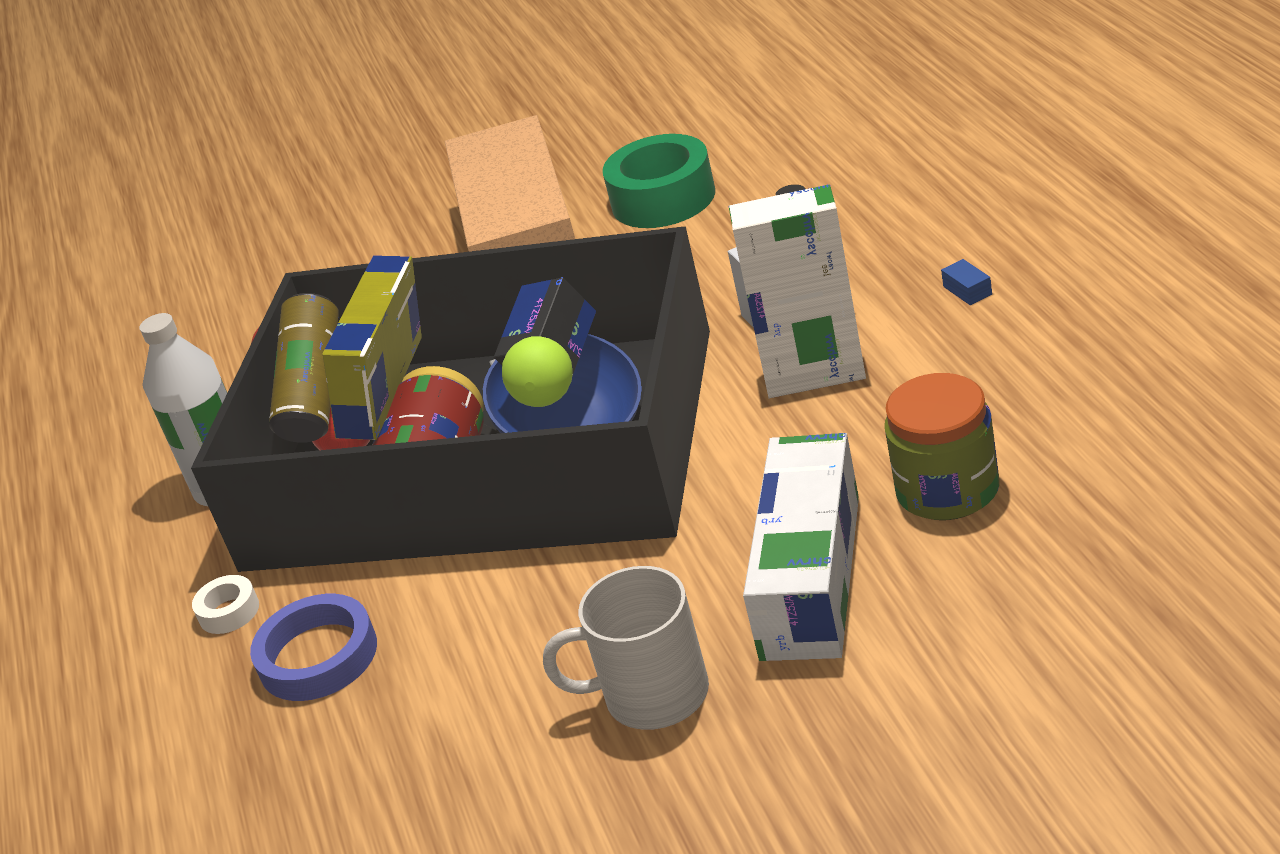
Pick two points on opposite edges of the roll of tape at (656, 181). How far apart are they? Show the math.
Physical size ≈ 11.1 cm
Edges: (608, 193), (710, 168)
Size in the image = √((710 − 608)² + (193 − 168)²) = 105 px
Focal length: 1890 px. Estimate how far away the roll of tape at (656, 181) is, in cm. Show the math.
Distance from the camera = focal length × physical size / size in the image = 1890 × 11.1 / 105 = 199.8 cm
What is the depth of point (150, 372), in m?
1.690
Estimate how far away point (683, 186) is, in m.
1.973
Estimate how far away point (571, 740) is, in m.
1.424
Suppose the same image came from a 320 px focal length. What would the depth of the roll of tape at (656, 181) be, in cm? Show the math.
Distance from the camera = focal length × physical size / size in the image = 320 × 11.1 / 105 = 33.8 cm
